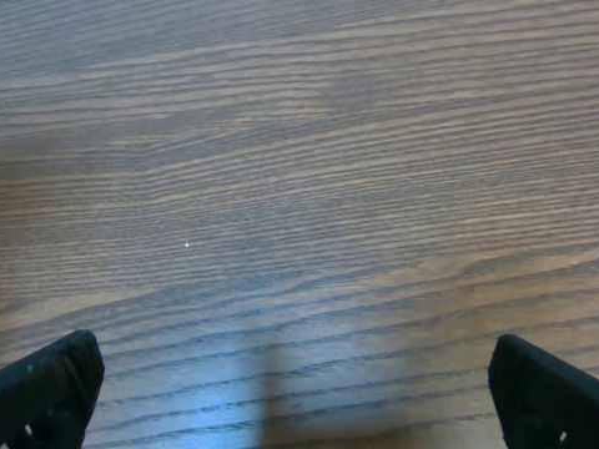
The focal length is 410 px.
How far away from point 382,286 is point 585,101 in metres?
0.152

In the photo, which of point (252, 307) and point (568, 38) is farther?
point (568, 38)

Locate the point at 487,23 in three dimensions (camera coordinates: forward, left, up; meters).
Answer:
(0.253, -0.115, 0.124)

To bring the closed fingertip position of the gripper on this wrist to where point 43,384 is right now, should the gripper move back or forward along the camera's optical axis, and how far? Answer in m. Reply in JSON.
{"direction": "back", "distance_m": 0.022}

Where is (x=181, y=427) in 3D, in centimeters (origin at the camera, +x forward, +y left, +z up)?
(17.6, 5.2, -8.9)

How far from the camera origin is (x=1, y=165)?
25.1 cm

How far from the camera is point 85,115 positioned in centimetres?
26.0

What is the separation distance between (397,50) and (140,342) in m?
0.221

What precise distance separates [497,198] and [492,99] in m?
0.063

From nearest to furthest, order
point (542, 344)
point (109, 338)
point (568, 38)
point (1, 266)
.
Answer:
point (542, 344), point (109, 338), point (1, 266), point (568, 38)

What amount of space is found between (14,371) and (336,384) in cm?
13.0

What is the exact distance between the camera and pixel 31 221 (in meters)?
0.230

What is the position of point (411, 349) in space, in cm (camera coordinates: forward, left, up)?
(17.9, -4.9, -5.5)

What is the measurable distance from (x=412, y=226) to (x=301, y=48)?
14.0 cm

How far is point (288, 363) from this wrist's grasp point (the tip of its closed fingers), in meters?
0.089

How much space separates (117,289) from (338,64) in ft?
0.599

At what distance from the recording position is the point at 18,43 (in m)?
0.300

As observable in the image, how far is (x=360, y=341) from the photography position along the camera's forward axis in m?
0.183

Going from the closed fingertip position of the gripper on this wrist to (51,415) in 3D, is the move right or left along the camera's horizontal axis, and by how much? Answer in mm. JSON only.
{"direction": "left", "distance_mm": 50}

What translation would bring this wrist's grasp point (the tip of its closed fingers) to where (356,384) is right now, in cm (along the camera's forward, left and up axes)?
(7.7, -2.6, -3.8)

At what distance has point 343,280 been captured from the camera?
0.641ft

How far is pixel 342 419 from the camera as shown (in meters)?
0.170

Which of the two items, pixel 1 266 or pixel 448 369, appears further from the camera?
pixel 1 266

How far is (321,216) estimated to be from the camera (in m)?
0.211

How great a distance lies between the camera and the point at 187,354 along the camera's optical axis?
189 mm

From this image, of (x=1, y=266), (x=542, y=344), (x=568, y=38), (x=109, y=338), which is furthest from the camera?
(x=568, y=38)
